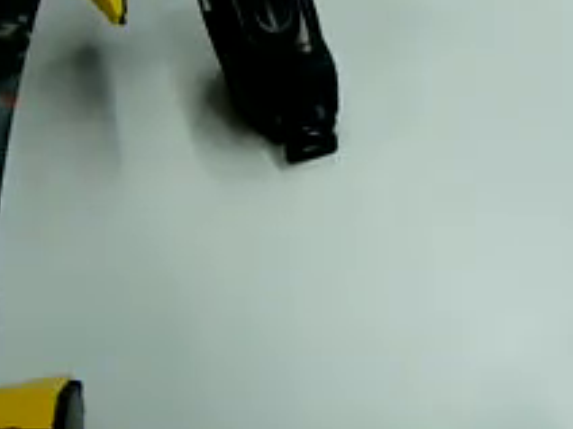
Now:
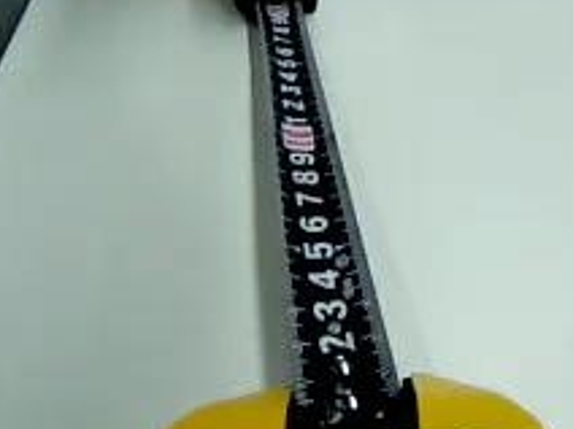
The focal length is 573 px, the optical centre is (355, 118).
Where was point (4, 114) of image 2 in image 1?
[9, 284]
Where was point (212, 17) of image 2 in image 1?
[211, 137]
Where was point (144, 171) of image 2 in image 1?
[197, 329]
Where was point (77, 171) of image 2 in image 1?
[118, 341]
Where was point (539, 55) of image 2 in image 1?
[563, 115]
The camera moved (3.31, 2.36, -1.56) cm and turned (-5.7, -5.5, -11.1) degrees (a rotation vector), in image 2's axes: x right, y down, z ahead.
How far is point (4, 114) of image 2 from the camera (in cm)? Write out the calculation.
In image 1: (9, 284)
Lens distortion: too large to triangulate
Estimated depth ~ 23.7 cm
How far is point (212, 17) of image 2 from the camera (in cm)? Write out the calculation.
In image 1: (211, 137)
Lens distortion: small
Without the rotation = (211, 137) rotated by (5.7, 5.5, 11.1) degrees = (272, 58)
Shift in x = 272 - 212 = 60 px
Pixels from centre = 272 - 355 = -83 px
Depth = (focal length * move right - pixels from centre * move ahead) / shift = (573 * 3.31 - (-83) * (-1.56)) / 60 = (1896.63 - 129.48) / 60 = 1767.15 / 60 = 29.5 cm
